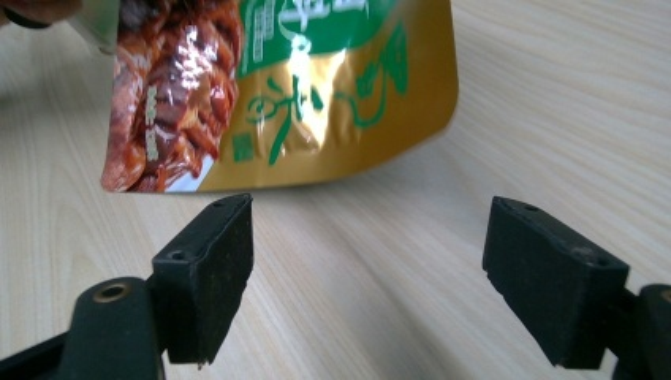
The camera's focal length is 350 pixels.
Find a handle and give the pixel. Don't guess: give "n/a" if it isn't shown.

n/a

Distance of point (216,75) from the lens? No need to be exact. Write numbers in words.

Seven inches

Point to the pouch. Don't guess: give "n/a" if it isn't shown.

(277,87)

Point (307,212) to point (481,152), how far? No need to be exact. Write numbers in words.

Four inches

